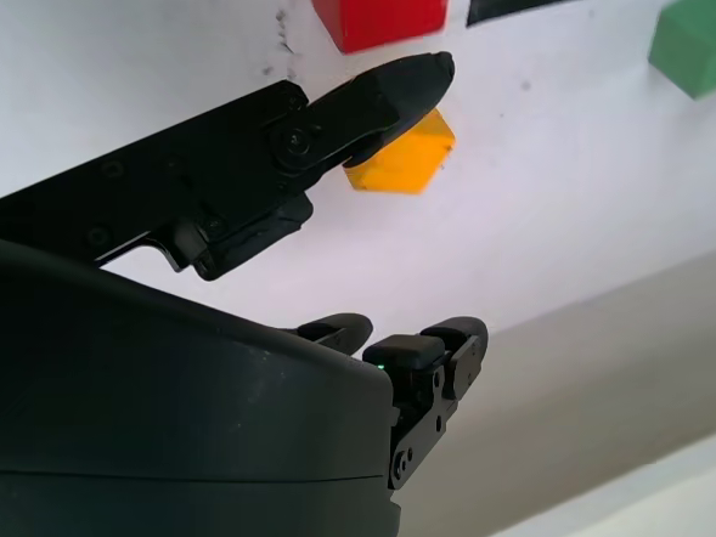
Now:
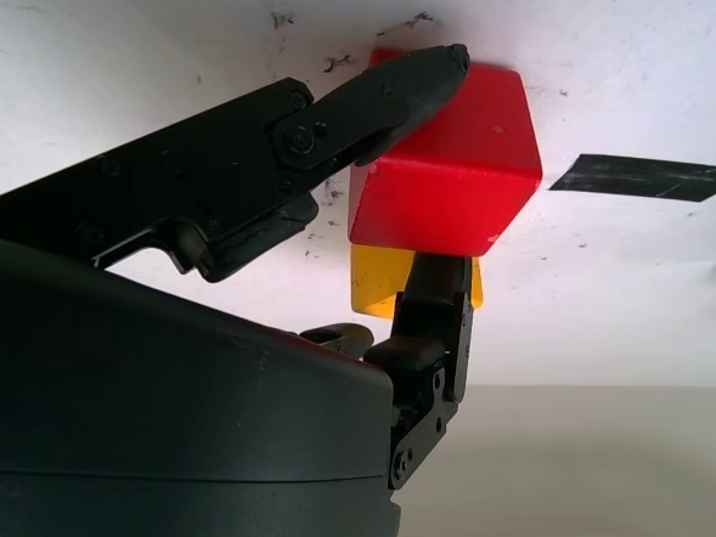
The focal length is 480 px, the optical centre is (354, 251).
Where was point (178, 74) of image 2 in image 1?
[152, 15]
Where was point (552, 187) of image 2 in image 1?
[468, 23]
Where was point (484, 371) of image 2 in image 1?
[522, 296]
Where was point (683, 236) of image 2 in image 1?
[601, 40]
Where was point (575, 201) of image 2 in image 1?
[494, 33]
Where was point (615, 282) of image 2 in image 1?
[576, 121]
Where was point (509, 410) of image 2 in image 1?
[573, 350]
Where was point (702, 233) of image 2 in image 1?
[614, 31]
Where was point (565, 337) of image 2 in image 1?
[571, 215]
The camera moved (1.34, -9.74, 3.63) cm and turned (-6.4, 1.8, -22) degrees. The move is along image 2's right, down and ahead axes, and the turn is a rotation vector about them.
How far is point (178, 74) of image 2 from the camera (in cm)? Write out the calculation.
Same point in image 1: (152, 15)
Lens distortion: small
Without the rotation = (152, 15) rotated by (6.4, -1.8, 22) degrees = (242, -126)
Disparity in y = -126 - 74 = -200 px
Pixels from centre = -126 - 251 = -377 px
Depth = (focal length * move down - pixels from centre * move ahead) / disparity = (480 * (-9.74) - (-377) * 3.63) / (-200) = (-4675.2 - (-1368.51)) / (-200) = -3306.69 / (-200) = 16.5 cm
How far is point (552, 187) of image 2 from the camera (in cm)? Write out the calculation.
Same point in image 1: (468, 23)
Lens distortion: small
Without the rotation = (468, 23) rotated by (6.4, -1.8, 22) degrees = (549, 18)
Disparity in y = 18 - 187 = -169 px
Pixels from centre = 18 - 251 = -233 px
Depth = (focal length * move down - pixels from centre * move ahead) / disparity = (480 * (-9.74) - (-233) * 3.63) / (-169) = (-4675.2 - (-845.79)) / (-169) = -3829.41 / (-169) = 22.7 cm
